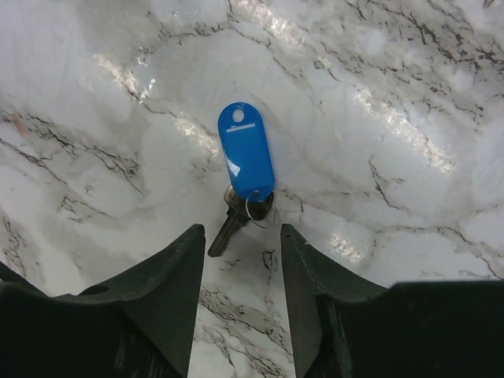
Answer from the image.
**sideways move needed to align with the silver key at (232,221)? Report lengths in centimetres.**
left 0.5 cm

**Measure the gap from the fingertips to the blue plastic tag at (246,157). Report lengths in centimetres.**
3.5 cm

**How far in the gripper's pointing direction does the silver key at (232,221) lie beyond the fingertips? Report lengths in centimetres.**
1.2 cm

